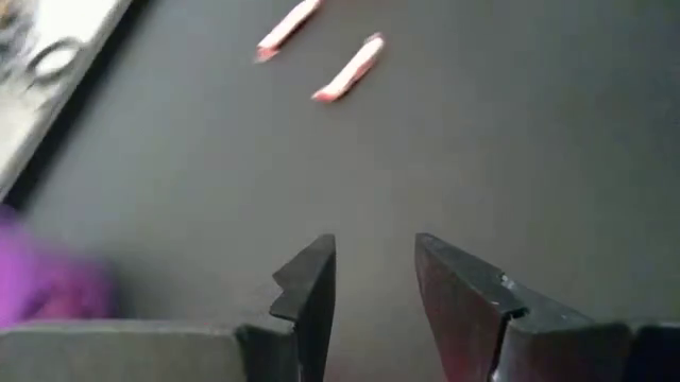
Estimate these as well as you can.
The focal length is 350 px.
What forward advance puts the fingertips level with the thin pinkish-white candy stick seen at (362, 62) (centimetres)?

24 cm.

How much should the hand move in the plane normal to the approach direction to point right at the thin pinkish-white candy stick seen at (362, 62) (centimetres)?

Right 1 cm; up 6 cm.

